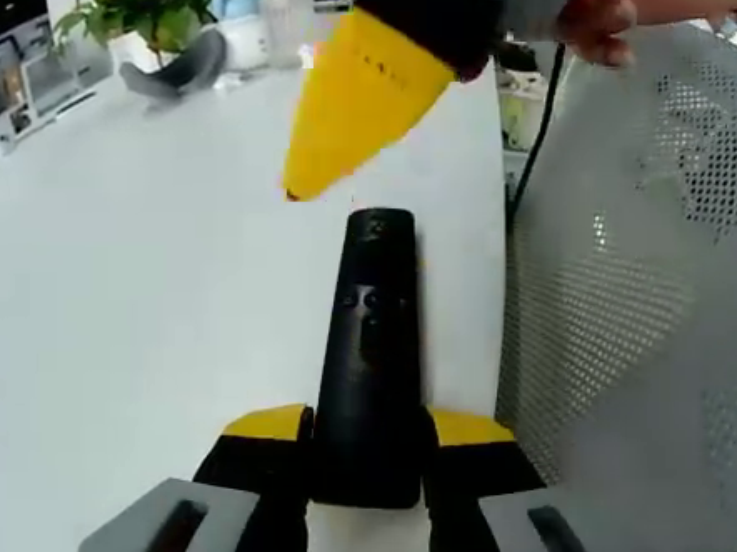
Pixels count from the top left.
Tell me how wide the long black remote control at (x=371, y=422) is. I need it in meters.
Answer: 0.033 meters.
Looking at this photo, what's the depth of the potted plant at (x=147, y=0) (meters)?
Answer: 0.375 meters.
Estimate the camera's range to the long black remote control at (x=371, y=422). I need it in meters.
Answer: 0.099 meters.
